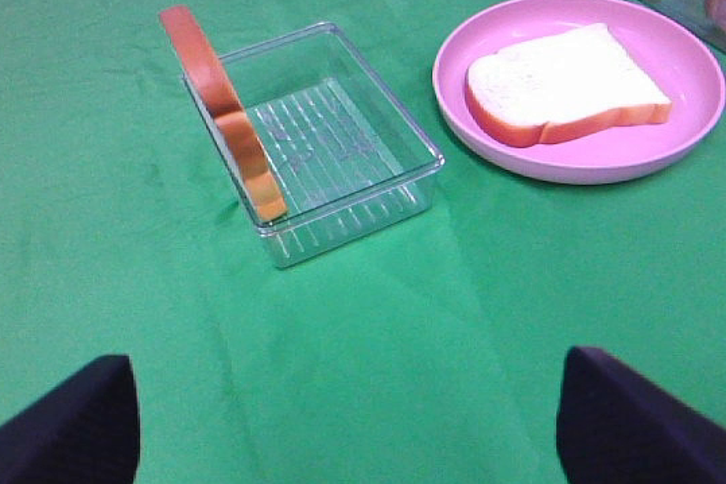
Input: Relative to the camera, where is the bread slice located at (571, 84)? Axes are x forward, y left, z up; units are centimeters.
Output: (50.7, -17.1, 10.5)
